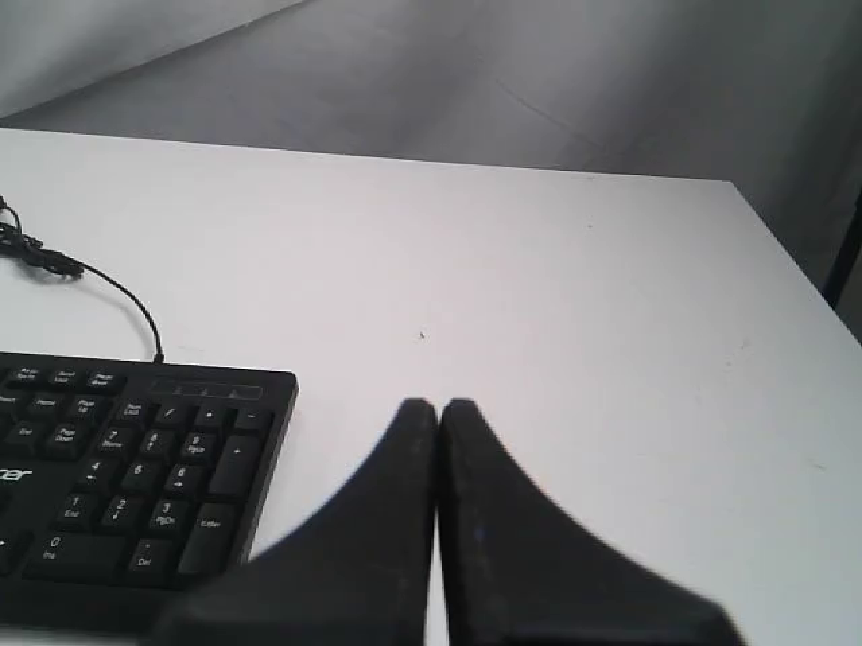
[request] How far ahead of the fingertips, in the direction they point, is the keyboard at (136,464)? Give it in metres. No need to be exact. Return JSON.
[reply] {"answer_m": 0.16}
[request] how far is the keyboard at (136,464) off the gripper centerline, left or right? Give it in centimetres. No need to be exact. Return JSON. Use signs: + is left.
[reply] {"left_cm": 13}
